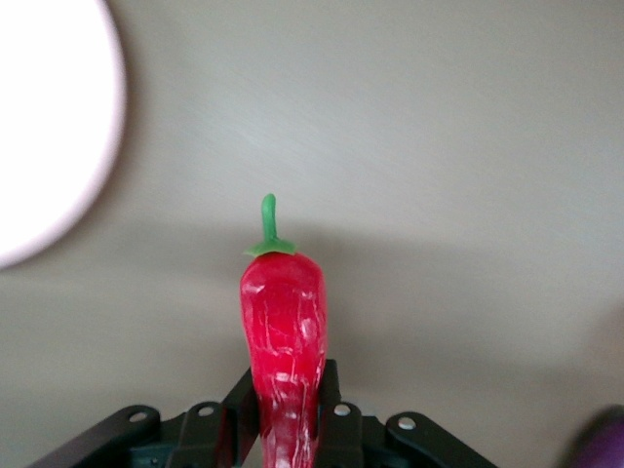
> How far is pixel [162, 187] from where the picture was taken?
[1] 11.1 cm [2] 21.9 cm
2
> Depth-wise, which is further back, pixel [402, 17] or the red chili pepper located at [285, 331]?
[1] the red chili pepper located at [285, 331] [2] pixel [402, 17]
2
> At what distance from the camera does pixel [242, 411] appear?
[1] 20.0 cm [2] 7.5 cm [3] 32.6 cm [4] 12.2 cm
4
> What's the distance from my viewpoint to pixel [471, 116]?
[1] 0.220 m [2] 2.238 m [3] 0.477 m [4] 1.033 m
1
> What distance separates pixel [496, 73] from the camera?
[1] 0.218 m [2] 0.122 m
1
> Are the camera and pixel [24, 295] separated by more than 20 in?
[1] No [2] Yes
1
